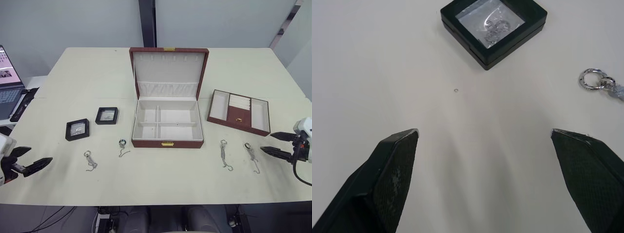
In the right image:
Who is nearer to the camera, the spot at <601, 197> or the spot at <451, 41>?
the spot at <601, 197>
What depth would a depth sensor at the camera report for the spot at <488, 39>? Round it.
7 inches
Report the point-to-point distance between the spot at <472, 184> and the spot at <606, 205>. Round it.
4 inches
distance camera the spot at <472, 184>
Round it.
6 inches
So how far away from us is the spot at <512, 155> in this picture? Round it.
6 inches
